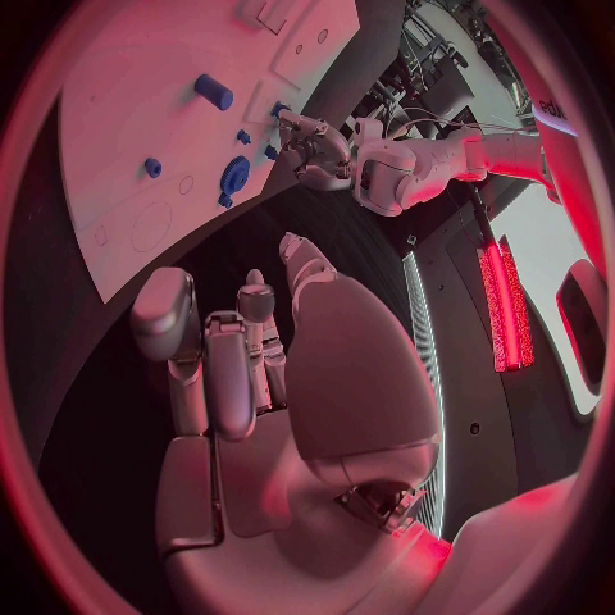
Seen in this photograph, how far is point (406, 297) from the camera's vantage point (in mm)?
2163

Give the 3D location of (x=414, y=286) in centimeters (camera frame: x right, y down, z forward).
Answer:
(159.0, -23.9, 215.8)

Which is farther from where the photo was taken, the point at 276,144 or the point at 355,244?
the point at 355,244

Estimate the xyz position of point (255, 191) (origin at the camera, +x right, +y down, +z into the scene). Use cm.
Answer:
(-11.8, -23.2, 38.6)

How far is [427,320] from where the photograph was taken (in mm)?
1677

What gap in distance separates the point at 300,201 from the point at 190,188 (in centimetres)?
118.7

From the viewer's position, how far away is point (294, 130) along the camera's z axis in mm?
224

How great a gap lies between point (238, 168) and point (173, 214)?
120mm

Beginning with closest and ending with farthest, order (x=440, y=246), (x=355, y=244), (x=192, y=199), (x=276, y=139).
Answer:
(x=192, y=199) < (x=276, y=139) < (x=355, y=244) < (x=440, y=246)

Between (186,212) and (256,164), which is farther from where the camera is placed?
(256,164)

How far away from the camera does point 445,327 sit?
4.664 ft

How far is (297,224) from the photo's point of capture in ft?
3.607

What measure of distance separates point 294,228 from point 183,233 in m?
0.885

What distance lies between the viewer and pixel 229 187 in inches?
9.98

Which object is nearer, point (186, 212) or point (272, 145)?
point (186, 212)

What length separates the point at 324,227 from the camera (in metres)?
1.342

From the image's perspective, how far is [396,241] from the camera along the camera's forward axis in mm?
2667

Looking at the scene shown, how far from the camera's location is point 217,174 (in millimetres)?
219

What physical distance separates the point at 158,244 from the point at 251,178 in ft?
0.732

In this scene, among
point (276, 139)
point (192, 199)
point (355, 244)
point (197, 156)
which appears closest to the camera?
point (197, 156)

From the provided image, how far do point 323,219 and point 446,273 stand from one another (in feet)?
5.504

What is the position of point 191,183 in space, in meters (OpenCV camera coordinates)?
(-0.151, -0.134, 0.183)

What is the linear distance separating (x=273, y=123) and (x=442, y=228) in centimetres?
308.3
